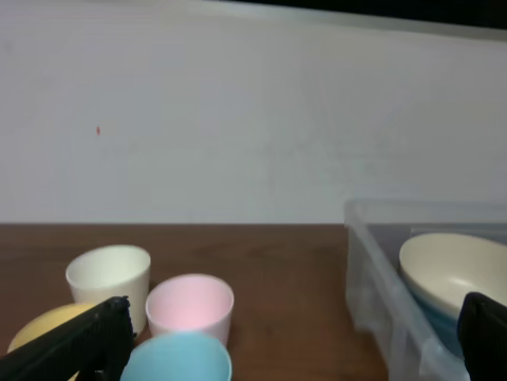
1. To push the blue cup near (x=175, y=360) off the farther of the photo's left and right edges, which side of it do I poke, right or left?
left
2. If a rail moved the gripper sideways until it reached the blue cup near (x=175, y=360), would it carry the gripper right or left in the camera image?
left
